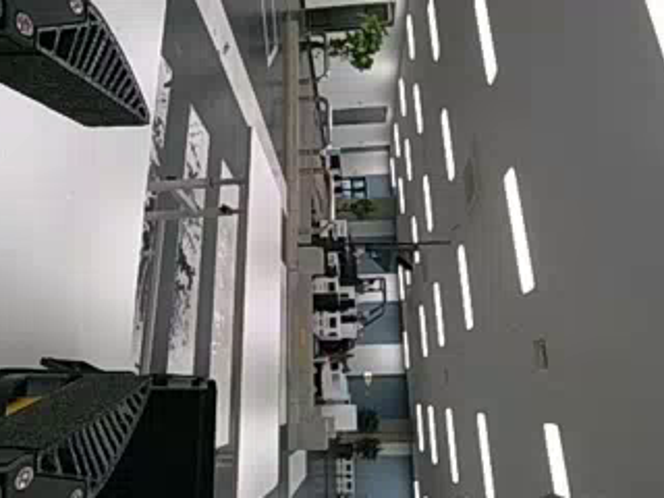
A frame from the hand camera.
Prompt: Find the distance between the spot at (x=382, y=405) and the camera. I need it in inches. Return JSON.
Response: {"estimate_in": 408.1}

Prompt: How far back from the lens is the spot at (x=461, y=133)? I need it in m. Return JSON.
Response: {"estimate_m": 6.317}

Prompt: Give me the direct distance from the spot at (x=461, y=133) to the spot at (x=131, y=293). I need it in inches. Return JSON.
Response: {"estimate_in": 246.7}

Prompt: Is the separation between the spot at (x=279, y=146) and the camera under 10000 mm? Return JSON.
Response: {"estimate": true}

